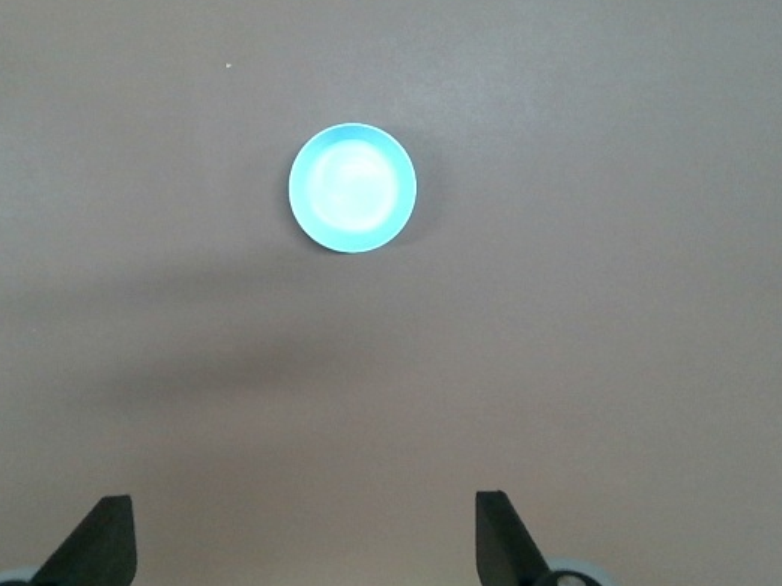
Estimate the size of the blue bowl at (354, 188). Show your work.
Physical span: about 12.4 cm
Edge pixels: (352, 123), (352, 252)
Span in pixels = 252 - 123 = 129 px
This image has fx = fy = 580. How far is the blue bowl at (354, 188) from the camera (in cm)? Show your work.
Distance = focal length * physical span / span in pixels = 580 * 12.4 / 129 = 55.8 cm
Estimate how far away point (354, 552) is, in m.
0.67
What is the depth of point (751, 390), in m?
0.62
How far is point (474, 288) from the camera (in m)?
0.61
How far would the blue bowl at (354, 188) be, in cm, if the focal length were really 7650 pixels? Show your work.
Distance = focal length * physical span / span in pixels = 7650 * 12.4 / 129 = 735.3 cm
